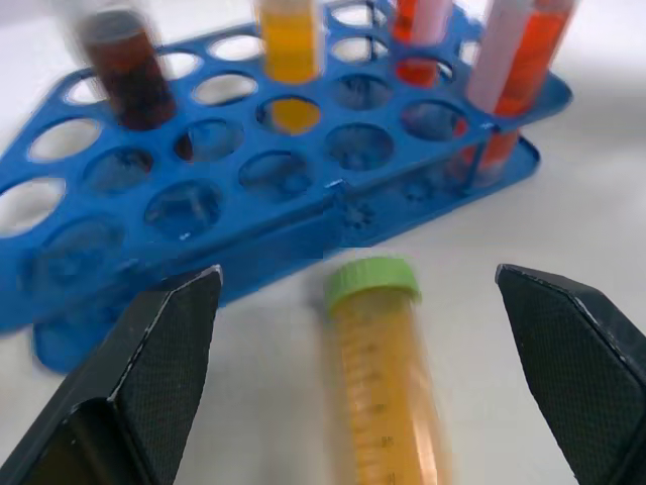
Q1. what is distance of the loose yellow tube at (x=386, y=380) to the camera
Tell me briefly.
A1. Around 5.4 inches.

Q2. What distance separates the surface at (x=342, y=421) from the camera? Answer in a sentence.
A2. That's 5.8 inches.

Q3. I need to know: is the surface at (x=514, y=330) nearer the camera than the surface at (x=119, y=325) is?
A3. No.

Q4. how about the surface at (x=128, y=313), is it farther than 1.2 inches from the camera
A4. Yes.

